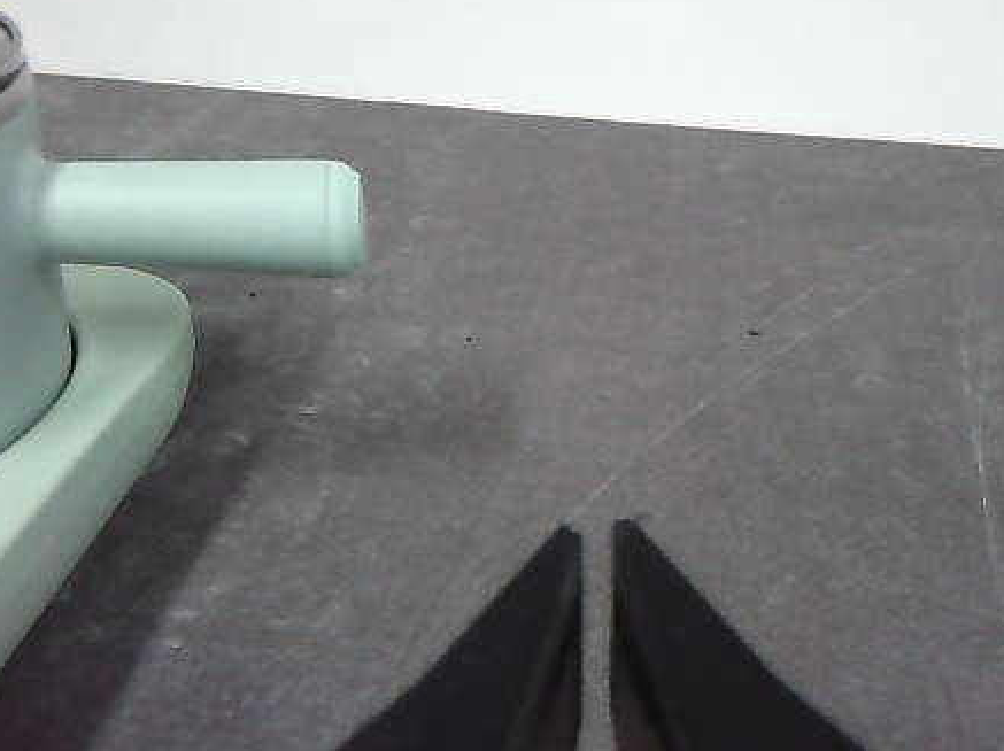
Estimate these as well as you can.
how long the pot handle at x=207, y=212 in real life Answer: roughly 7.8 cm
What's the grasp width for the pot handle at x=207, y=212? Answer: roughly 2.8 cm
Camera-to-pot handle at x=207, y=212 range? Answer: roughly 26.5 cm
